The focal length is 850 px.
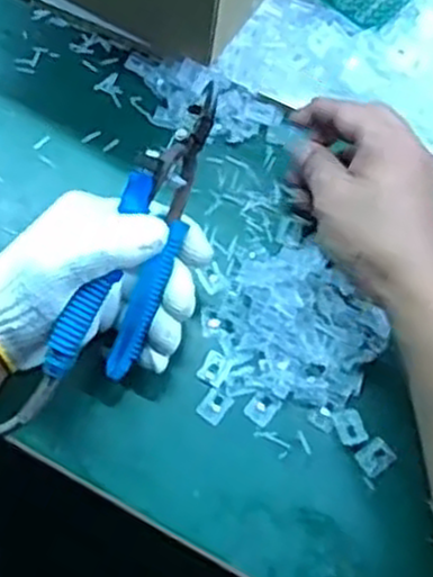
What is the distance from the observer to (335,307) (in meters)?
0.567

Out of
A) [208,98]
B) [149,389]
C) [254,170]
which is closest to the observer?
[208,98]

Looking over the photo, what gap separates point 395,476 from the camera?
53.8cm

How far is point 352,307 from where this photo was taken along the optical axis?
0.570 metres

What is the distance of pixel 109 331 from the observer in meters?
0.541

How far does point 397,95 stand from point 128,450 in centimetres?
30.4

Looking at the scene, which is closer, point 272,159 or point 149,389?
point 149,389

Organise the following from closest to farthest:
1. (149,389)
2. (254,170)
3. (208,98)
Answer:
(208,98)
(149,389)
(254,170)

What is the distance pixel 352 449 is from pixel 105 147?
0.859ft

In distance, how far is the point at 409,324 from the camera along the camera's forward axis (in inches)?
19.04

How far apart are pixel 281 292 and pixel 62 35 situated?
0.877 feet

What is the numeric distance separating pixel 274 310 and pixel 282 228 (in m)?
0.061

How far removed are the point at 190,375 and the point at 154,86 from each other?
8.59 inches

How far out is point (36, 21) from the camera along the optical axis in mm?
639

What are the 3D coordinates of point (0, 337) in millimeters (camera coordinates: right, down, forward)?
(-123, 29, 481)

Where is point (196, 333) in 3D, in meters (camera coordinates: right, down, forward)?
(-0.014, 0.029, 0.562)

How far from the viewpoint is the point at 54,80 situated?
2.048ft

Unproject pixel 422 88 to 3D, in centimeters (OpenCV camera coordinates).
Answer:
(14.3, -14.0, 59.7)

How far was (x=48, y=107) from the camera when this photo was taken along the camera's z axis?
61.4cm

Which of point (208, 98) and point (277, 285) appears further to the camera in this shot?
point (277, 285)

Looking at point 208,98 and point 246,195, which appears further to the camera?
point 246,195

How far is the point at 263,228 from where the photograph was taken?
0.588 m

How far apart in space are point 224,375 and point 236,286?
0.059 metres
